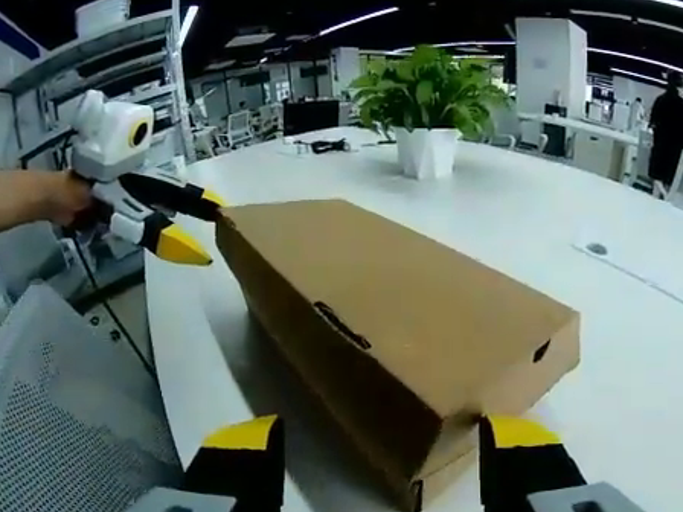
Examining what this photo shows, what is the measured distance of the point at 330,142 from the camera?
3.768 ft

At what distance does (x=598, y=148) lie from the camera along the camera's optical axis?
2.16 metres

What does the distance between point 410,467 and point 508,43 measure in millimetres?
6958

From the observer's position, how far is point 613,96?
13.150ft

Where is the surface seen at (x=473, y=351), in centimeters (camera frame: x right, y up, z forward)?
(5.4, -3.9, 12.0)

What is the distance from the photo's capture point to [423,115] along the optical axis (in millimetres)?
645

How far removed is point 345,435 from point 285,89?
7.58 m

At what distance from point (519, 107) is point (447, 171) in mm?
5399

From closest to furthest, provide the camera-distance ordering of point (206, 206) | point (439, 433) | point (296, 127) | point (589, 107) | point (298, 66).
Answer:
point (439, 433) < point (206, 206) < point (296, 127) < point (589, 107) < point (298, 66)

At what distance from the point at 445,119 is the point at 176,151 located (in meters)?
2.07

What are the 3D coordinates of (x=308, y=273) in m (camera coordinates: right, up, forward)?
(-0.019, -0.010, 0.186)

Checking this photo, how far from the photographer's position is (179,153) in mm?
2069

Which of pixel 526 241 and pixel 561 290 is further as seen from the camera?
pixel 526 241

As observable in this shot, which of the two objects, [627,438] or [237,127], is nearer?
[627,438]

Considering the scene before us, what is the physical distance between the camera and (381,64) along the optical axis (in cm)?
65.4

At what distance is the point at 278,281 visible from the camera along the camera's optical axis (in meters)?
0.19

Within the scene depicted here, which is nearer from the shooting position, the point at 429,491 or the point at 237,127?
the point at 429,491

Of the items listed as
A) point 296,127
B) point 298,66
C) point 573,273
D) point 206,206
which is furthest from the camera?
point 298,66

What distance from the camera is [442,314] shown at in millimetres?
143

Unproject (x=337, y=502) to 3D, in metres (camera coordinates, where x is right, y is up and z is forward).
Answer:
(-0.008, -0.167, 0.173)

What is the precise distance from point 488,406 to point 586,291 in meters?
0.33

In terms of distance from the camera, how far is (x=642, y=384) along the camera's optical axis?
0.609ft

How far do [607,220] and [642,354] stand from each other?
0.40m
